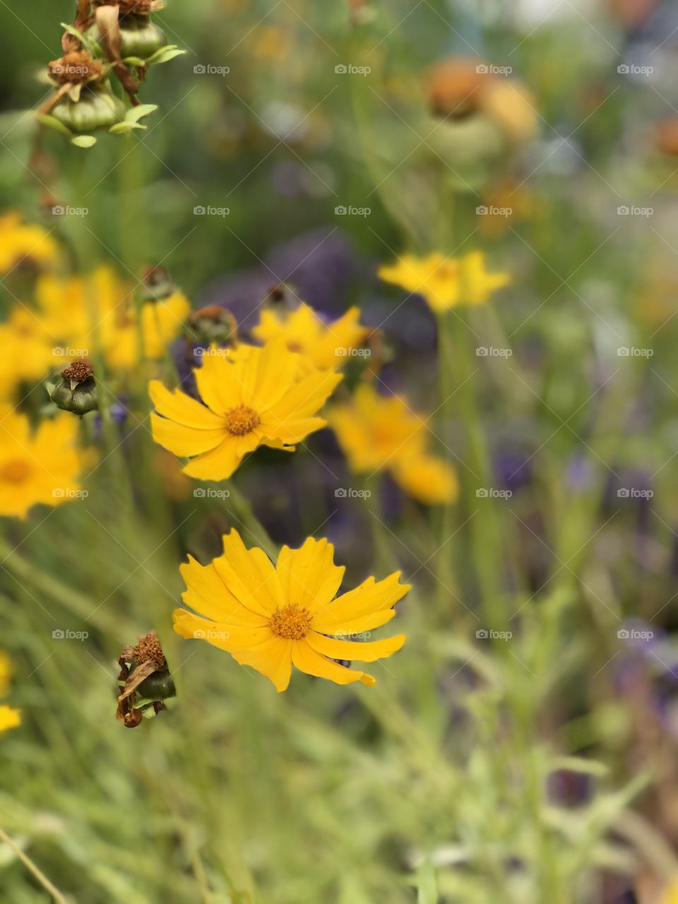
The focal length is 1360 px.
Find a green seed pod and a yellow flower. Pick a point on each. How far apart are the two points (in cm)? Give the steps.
Green seed pod: pixel (133, 38), depth ≈ 28.9 cm
Yellow flower: pixel (287, 611), depth ≈ 28.6 cm
Gap across the image ≈ 12.6 cm
Depth gap = 28.9 − 28.6 = 0.3 cm
Total distance = √(gap across the image² + depth gap²) = √(12.6² + 0.3²) = 12.6 cm
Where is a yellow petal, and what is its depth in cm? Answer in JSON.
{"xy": [219, 632], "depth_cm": 27.9}
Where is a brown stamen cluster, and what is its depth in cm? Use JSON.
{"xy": [75, 68], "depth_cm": 28.7}
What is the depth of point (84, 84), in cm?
29.0
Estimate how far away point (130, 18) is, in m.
0.291
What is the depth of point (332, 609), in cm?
29.1
